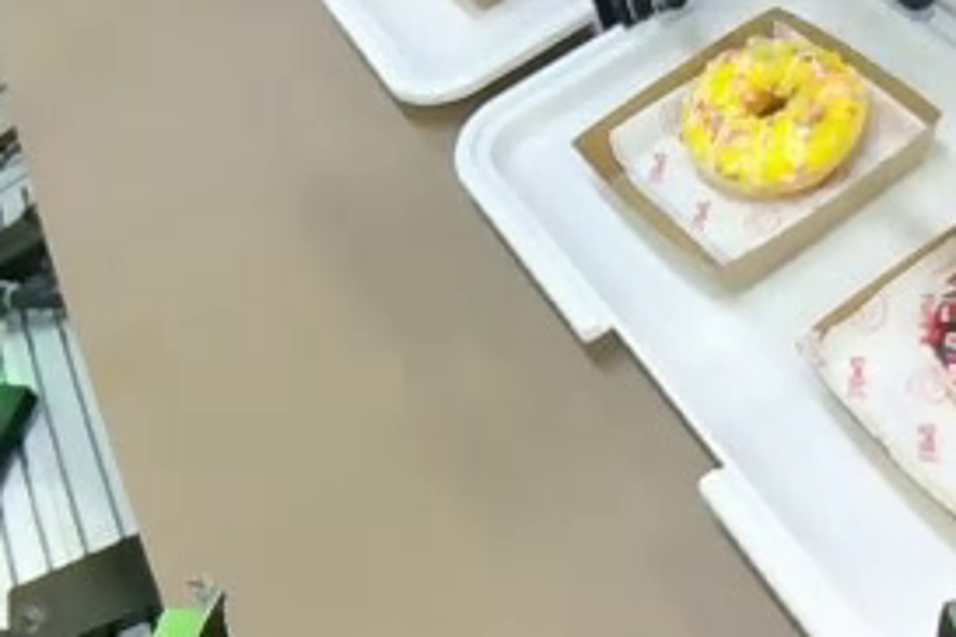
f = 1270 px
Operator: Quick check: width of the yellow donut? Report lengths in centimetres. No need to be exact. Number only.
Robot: 9
